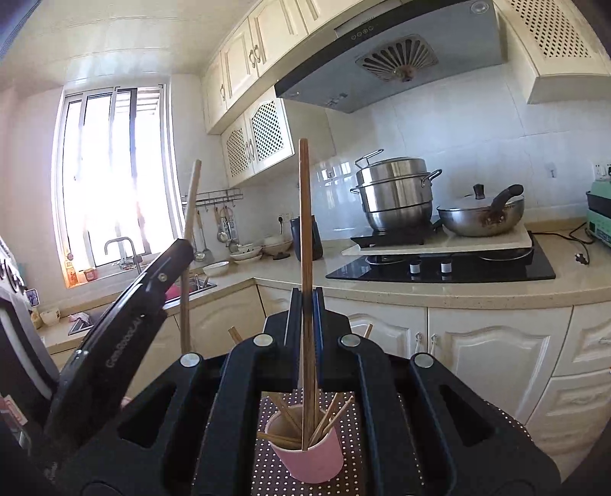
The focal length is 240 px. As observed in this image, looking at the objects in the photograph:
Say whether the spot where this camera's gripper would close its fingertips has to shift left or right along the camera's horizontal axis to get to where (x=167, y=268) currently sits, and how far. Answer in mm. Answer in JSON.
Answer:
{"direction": "left", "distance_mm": 82}

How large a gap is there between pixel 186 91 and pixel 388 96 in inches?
58.46

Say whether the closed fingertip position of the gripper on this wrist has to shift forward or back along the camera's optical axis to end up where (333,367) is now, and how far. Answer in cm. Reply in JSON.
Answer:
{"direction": "back", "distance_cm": 6.0}

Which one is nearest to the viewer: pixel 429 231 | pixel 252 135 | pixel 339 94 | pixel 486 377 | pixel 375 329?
pixel 486 377

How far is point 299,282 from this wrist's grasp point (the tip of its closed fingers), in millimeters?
766

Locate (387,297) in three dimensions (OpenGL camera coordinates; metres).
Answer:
(0.220, -0.170, -0.606)

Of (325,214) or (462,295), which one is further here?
(325,214)

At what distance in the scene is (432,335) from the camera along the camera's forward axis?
0.528m

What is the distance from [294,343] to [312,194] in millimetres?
1496

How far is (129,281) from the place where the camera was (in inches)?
44.35

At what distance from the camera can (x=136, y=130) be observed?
1.267 m

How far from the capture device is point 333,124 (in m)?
1.274

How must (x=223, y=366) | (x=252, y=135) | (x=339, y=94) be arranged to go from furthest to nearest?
1. (x=252, y=135)
2. (x=339, y=94)
3. (x=223, y=366)

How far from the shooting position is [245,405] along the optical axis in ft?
0.161

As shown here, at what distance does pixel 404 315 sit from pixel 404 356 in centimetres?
15.1

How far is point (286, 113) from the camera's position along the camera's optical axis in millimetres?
1090

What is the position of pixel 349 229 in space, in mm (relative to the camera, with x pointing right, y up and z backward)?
(252, 33, -1413)

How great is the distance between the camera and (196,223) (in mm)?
1486

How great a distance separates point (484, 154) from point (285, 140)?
3.146 ft

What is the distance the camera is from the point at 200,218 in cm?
150.4

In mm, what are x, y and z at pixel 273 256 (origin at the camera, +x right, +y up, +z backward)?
(-234, -148, -1604)

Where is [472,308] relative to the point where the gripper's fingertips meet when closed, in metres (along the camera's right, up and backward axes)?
(0.383, -0.135, -0.302)

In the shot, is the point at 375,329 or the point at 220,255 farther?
the point at 220,255

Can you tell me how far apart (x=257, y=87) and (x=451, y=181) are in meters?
1.100

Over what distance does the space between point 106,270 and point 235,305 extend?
0.922m

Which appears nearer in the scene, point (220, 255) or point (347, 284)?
point (347, 284)

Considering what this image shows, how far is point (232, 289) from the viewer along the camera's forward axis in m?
1.034
